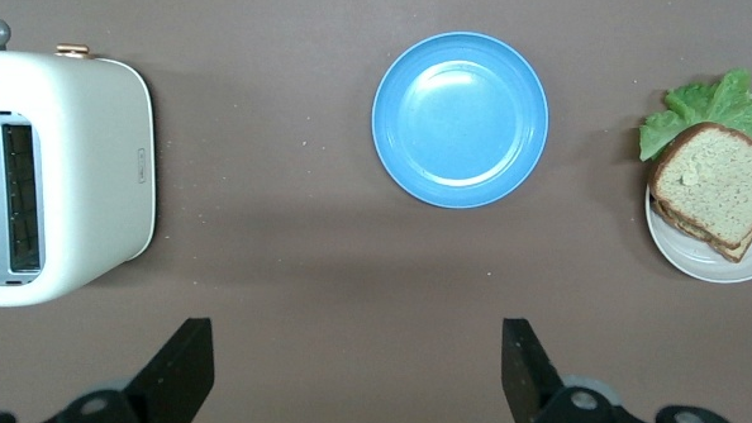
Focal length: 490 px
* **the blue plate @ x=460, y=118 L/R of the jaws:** Right.
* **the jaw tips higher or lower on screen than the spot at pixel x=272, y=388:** Higher.
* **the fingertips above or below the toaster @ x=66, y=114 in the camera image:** Below.
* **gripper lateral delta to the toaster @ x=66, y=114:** Left 26.7cm.
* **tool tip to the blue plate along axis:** 41.1cm.
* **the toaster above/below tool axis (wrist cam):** Up 6.4cm.
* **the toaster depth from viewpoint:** 41.5cm.
